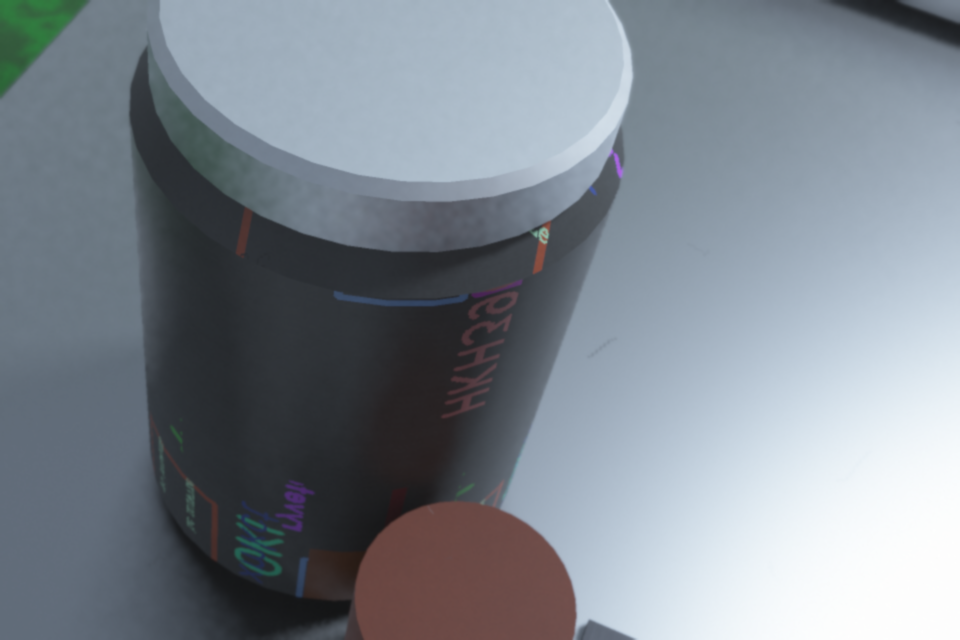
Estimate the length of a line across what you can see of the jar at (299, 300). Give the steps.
Real size ≈ 8.0 cm
Endpoints: (141, 300), (577, 300)
Apparent size = 577 - 141 = 436 px
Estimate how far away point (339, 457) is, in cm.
22.3
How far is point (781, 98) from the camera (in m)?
0.417
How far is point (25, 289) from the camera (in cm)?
31.3
